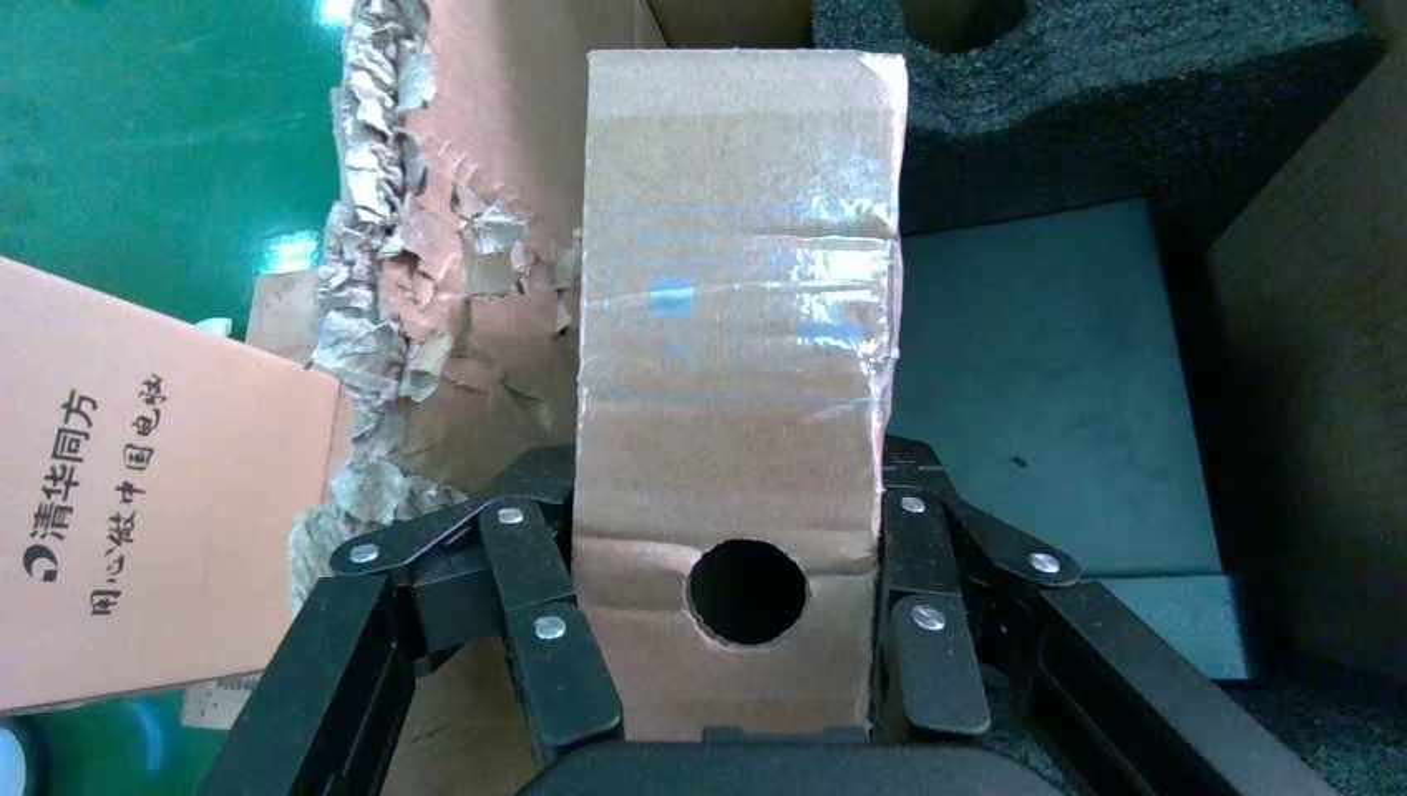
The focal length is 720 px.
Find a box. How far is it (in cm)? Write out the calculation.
Pixel: (163, 423)
Edge pixels: (169, 319), (169, 684)
Span in the image = 684 - 319 = 365 px
Actual span ≈ 42.8 cm
Distance = focal length * actual span / span in the image = 720 * 42.8 / 365 = 84.4 cm
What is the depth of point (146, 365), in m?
0.839
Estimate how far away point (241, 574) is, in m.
0.929
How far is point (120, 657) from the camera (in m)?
0.756
